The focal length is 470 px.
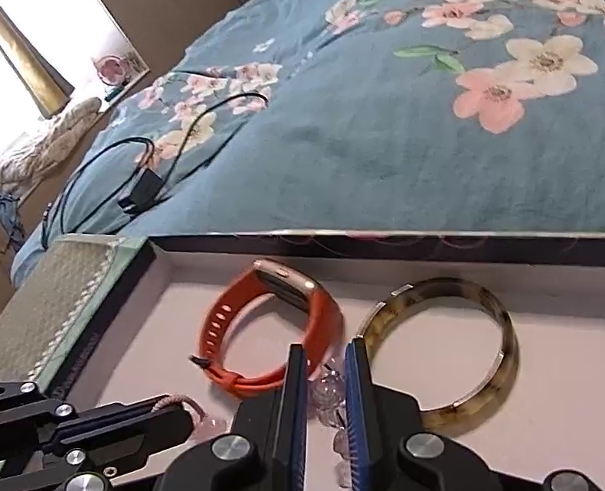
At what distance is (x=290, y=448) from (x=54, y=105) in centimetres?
260.8

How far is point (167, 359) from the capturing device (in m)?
0.245

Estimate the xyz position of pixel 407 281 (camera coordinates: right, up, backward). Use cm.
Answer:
(4.3, -1.5, -19.2)

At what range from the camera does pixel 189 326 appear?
255mm

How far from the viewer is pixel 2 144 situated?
2.086 m

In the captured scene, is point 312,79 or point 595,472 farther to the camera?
point 312,79

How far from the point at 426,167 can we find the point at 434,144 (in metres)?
0.020

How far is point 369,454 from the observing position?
80mm

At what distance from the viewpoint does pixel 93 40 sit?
2255 millimetres

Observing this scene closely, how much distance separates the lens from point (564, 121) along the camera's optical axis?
309 mm

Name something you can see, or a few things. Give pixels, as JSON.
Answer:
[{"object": "crystal bracelet", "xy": [329, 393]}]

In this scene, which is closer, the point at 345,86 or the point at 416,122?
the point at 416,122

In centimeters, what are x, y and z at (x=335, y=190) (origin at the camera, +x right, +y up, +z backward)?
(2.9, 4.8, -41.2)

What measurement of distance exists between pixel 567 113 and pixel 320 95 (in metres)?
0.253

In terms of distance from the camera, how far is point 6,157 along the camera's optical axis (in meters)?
1.996

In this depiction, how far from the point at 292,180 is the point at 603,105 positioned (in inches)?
11.17

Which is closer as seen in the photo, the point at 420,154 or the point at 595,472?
the point at 595,472

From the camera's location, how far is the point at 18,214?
1852mm
